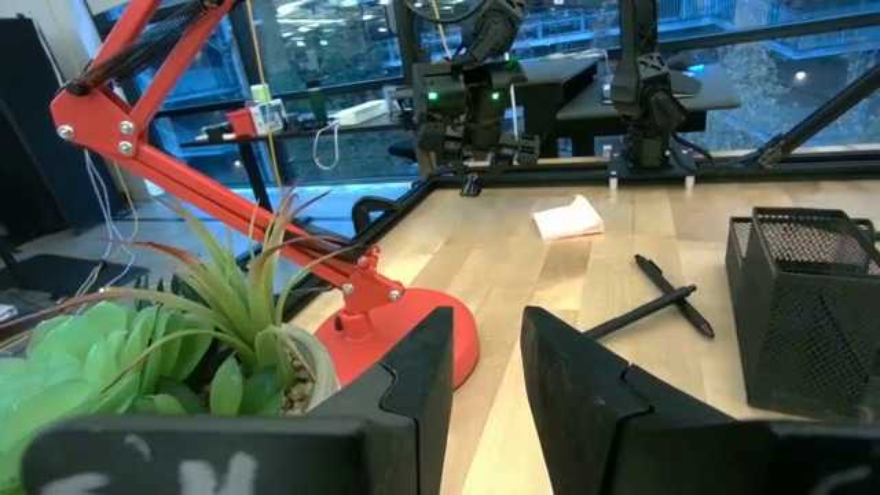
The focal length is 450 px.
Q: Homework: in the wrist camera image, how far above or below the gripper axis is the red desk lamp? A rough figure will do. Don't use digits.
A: Four centimetres up
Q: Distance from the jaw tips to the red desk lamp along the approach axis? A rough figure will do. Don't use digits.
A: Twenty centimetres
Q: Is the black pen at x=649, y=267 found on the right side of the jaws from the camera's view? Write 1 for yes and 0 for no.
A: 1
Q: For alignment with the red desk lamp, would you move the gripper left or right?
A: Left
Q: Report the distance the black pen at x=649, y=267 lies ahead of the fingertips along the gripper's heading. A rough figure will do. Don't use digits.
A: Thirty-three centimetres
